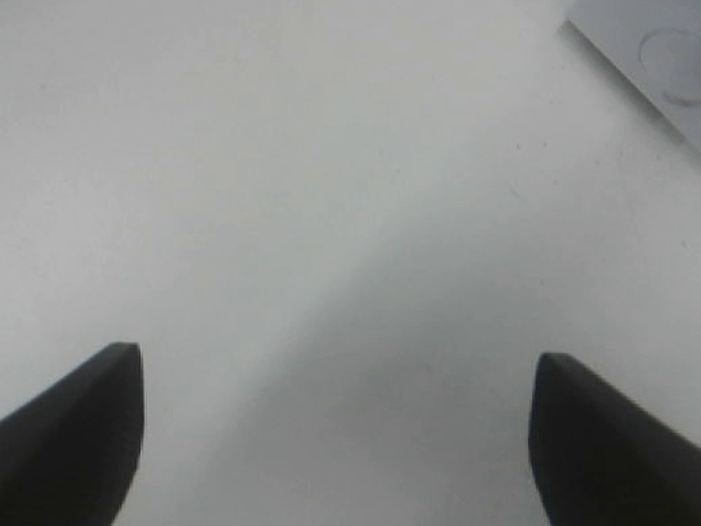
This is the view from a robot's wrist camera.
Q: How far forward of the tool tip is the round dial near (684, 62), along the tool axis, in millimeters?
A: Roughly 157 millimeters.
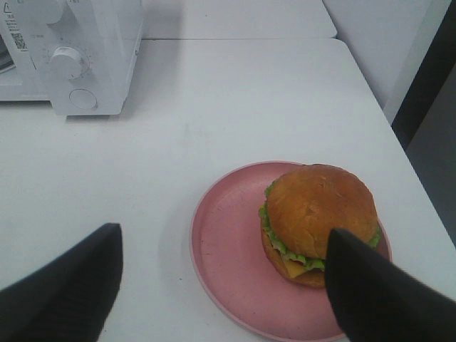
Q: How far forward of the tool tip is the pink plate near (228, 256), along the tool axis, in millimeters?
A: Roughly 216 millimeters.
